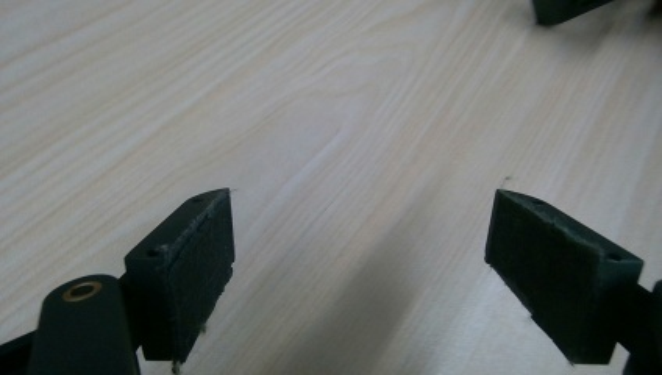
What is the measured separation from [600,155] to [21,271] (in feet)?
0.825

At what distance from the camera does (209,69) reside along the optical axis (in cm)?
16.7

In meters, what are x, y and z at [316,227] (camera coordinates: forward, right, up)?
(0.137, -0.006, -0.016)

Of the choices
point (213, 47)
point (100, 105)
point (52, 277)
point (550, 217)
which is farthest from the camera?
point (213, 47)

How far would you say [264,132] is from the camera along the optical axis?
15.4 cm

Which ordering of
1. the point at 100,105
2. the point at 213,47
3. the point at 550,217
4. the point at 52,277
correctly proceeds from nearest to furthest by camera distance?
the point at 550,217 < the point at 52,277 < the point at 100,105 < the point at 213,47

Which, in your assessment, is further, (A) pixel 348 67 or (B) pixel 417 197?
(A) pixel 348 67

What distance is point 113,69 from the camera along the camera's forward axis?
162 mm

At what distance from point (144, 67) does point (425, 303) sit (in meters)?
0.167

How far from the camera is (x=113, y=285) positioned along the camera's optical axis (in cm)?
6.3

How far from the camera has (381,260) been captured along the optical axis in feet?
0.439

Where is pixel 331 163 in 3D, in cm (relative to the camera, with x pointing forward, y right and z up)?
(15.0, 0.0, 1.1)

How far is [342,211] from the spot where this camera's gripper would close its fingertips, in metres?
0.028

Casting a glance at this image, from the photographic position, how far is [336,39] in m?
0.183

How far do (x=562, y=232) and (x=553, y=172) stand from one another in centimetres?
10.5

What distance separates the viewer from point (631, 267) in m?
0.062

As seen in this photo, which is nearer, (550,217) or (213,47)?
(550,217)

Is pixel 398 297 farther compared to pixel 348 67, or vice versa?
pixel 348 67

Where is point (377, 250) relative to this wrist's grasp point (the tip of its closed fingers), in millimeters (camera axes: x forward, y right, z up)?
(22, 9, -18)

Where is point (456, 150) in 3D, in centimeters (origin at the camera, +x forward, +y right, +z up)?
(15.8, 5.9, 1.7)

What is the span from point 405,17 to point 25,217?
205 mm

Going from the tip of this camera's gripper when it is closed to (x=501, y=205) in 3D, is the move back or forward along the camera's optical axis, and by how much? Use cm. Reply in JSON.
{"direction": "back", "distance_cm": 2.4}

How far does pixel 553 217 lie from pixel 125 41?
19.8cm

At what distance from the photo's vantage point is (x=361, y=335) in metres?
0.122

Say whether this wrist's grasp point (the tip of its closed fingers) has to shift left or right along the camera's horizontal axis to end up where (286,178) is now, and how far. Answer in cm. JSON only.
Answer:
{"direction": "left", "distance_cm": 2.9}

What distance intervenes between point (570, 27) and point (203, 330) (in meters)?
0.256

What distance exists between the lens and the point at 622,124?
6.83 inches
